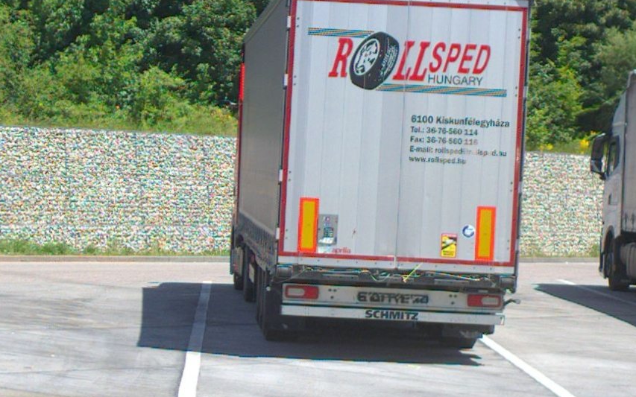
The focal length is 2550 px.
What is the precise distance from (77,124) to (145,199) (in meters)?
2.37

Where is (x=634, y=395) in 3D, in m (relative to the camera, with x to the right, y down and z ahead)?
(2.97, 1.83, 23.98)

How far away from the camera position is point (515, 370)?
26197 millimetres

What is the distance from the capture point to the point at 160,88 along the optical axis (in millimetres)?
58376

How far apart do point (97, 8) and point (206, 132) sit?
3.97 metres

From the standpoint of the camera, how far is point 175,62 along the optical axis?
5973 centimetres

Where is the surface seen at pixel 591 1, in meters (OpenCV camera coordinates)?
(7.52, -5.39, 70.73)

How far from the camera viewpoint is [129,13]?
189 ft

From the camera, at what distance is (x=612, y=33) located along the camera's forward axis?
72226 mm

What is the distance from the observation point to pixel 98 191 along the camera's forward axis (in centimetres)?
5315

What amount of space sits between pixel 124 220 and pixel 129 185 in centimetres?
75

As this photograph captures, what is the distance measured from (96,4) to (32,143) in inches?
234

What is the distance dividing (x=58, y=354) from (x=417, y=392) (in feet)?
13.7

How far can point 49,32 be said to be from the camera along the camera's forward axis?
56.1 metres

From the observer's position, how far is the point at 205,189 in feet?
182

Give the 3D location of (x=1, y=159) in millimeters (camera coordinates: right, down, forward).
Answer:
(-6395, -789, 51490)

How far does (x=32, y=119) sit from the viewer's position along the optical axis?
174 feet
